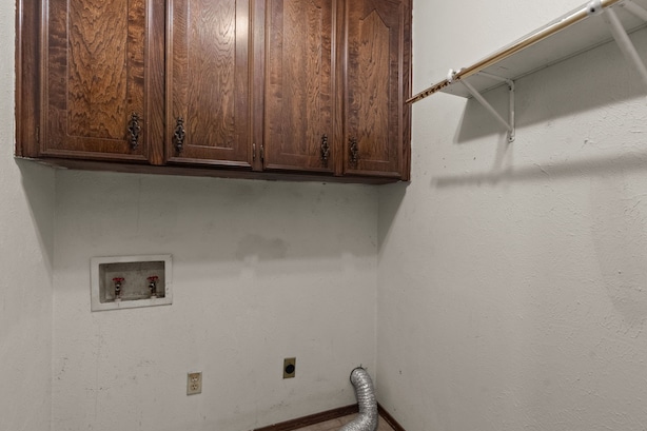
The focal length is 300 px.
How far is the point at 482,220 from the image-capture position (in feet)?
4.01

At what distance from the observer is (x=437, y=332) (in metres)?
1.44

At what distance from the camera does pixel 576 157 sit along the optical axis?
0.92 m

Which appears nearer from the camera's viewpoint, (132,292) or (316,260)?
(132,292)

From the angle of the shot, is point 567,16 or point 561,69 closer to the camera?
point 567,16

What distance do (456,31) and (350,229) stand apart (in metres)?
1.14

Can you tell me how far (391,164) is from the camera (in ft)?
5.13

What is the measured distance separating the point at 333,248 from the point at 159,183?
1.01 meters

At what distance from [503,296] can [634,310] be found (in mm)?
372

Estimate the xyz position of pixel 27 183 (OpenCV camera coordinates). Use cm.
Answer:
(-108, -12, 109)

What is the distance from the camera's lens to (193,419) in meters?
1.54

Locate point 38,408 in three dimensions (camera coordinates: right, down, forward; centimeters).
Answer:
(-113, 77, 118)

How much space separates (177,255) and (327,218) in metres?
0.85

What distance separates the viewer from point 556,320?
38.0 inches

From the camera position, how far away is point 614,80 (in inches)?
33.0

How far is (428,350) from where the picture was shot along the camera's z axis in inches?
59.0

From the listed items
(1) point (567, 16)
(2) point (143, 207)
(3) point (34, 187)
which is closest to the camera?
(1) point (567, 16)

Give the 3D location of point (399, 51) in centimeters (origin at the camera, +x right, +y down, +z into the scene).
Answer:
(40, -85, 157)

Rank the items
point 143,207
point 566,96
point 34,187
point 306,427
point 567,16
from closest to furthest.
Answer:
point 567,16 < point 566,96 < point 34,187 < point 143,207 < point 306,427

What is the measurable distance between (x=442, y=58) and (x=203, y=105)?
1.10 metres

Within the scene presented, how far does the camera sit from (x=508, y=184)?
1.12m

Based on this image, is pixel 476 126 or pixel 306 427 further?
pixel 306 427

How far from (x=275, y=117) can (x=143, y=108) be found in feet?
1.65
